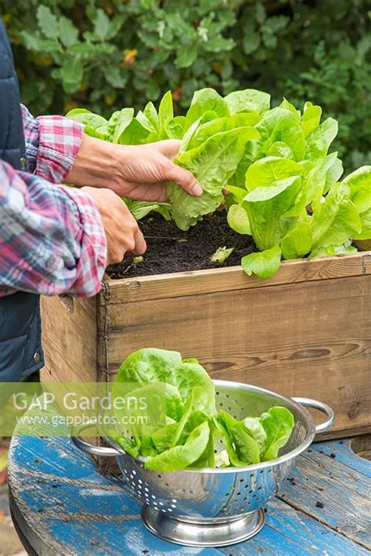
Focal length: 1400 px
The metal colander at pixel (210, 486): how wide?
Answer:
1 foot
In this picture, how far from the camera is the harvested lettuce at pixel (193, 417)?
Answer:
6 feet
Looking at this photo, is the shirt sleeve at pixel (51, 145) or the metal colander at pixel (210, 486) farther from where the picture was taken?
Answer:
the shirt sleeve
Guess how far the shirt cuff at pixel (88, 245) is from the lens.
Answer:
6 feet
